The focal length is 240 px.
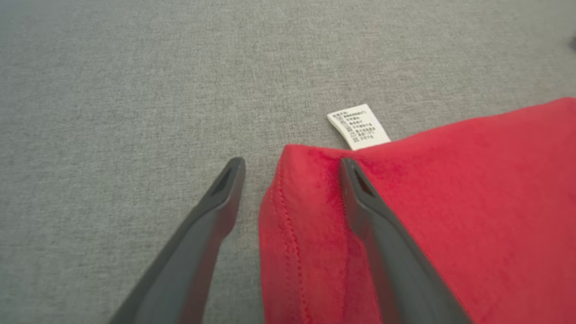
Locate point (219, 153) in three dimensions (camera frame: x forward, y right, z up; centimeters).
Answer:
(11.7, -3.3, 0.4)

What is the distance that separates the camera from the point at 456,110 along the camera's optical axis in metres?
0.13

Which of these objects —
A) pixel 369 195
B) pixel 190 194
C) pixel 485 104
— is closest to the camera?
pixel 369 195

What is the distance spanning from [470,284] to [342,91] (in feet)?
0.35

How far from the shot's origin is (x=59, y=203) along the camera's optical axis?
0.11 meters

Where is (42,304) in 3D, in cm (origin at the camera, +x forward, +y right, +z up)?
(9.1, -10.1, -5.9)

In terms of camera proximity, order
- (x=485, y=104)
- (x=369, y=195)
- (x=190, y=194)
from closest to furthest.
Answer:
(x=369, y=195) < (x=190, y=194) < (x=485, y=104)

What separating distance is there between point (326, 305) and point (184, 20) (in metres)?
0.18

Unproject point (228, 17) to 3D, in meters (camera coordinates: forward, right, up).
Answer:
(0.156, -0.041, 0.098)

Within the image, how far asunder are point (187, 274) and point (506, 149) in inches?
6.07

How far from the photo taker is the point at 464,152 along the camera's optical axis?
0.387 ft

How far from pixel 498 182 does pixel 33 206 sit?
0.22m

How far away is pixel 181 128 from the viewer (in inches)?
4.80

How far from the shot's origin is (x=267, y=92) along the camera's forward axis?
13.2cm

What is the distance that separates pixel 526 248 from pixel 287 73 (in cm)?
14.3

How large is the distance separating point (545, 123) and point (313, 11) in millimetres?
155

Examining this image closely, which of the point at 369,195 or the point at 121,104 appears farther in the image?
the point at 121,104

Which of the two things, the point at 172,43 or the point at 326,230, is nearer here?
the point at 326,230

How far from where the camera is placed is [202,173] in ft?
0.37

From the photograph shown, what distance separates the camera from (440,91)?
136 mm

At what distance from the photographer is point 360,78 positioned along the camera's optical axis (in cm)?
13.8

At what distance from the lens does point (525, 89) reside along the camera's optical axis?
0.14 m

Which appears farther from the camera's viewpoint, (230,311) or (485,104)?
(485,104)
